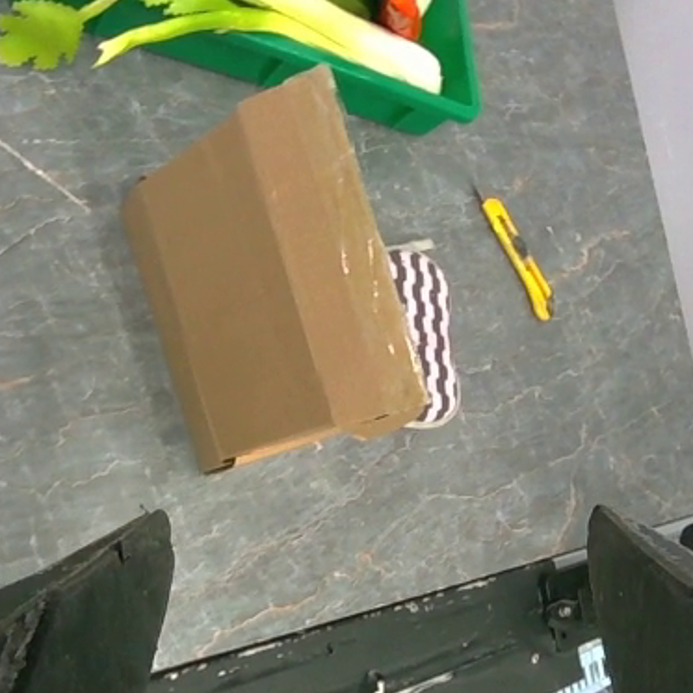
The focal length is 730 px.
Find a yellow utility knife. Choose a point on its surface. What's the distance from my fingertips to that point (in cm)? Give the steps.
Where the fingertips would meet: at (377, 532), depth ≈ 14.9 cm
Yellow utility knife: at (495, 210), depth ≈ 69.5 cm
Forward = object depth - fingertip depth = 69.5 - 14.9 = 54.6 cm
Right of the fingertips ≈ 10.4 cm
Down from the fingertips ≈ -23.5 cm
Total distance = √(forward² + right² + down²) = √(54.6² + 10.4² + (-23.5)²) = 60.3 cm
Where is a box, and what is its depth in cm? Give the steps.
Pixel: (259, 249)
Edges: (220, 125), (317, 439)
Size in the image = √((317 - 220)² + (439 - 125)²) = 329 px
Physical size ≈ 17.5 cm
Depth = focal length × physical size / size in the image = 730 × 17.5 / 329 = 38.8 cm
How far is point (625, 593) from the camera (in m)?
0.126
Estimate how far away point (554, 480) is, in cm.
68.8
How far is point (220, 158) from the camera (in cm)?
39.0
